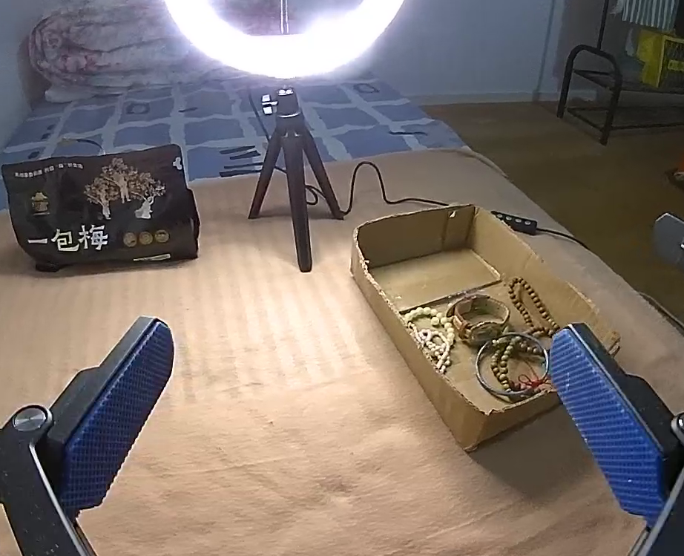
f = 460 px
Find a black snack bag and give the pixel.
(104, 208)
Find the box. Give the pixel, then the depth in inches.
(407, 341), 15.4 in
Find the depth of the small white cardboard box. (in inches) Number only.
no small white cardboard box in view
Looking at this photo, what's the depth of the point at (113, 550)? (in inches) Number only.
10.6
